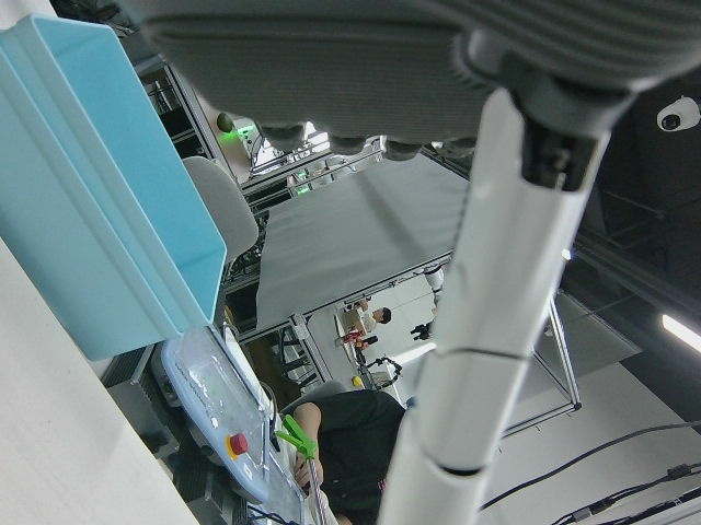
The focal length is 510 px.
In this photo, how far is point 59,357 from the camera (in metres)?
0.47

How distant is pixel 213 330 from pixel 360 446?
1046 millimetres

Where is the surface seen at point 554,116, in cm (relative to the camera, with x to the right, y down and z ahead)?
(2.8, -2.0, 7.1)

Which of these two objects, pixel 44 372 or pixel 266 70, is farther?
pixel 44 372

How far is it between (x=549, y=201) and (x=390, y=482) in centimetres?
7.7

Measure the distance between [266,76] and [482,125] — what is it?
0.04 metres

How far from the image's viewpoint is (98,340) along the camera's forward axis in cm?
51.5

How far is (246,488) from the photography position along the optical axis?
2.375ft

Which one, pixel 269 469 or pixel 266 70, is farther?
pixel 269 469

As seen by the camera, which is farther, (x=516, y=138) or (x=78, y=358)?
(x=78, y=358)

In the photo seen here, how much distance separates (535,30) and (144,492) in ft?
1.86

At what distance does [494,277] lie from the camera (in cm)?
8.7

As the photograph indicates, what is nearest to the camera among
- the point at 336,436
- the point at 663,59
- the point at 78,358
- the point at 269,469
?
the point at 663,59

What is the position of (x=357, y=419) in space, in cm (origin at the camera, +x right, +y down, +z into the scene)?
(1.9, 53.9, 171.3)

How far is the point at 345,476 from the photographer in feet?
5.62

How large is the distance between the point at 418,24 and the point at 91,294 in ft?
1.65

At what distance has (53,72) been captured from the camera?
41.9 centimetres

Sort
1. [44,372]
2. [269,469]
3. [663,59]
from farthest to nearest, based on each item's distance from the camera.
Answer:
[269,469]
[44,372]
[663,59]

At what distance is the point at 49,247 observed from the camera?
1.544 feet

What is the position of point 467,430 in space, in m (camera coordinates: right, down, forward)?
(0.023, 0.034, 0.101)

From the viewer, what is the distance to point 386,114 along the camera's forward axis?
8.7cm

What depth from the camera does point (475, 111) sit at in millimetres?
86

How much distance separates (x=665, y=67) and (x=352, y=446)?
5.834 feet
